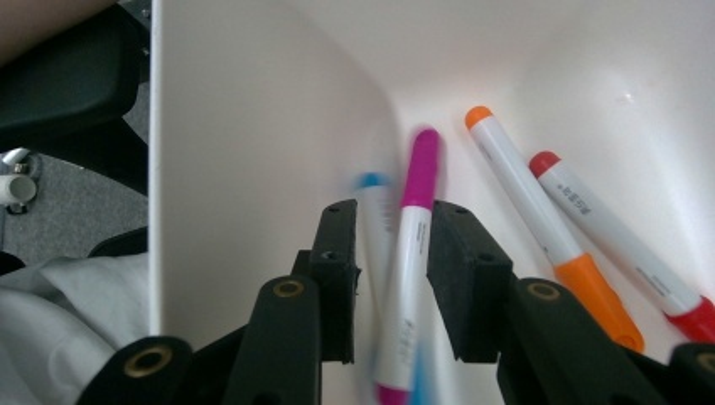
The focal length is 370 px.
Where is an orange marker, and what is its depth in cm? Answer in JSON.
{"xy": [540, 228], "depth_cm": 17.3}
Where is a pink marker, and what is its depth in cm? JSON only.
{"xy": [413, 210], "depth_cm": 18.4}
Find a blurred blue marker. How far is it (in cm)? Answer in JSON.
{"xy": [371, 193], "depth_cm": 18.8}
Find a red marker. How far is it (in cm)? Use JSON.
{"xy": [619, 248], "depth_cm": 16.3}
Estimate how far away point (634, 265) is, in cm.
16.2
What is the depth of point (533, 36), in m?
0.173
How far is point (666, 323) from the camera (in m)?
0.161
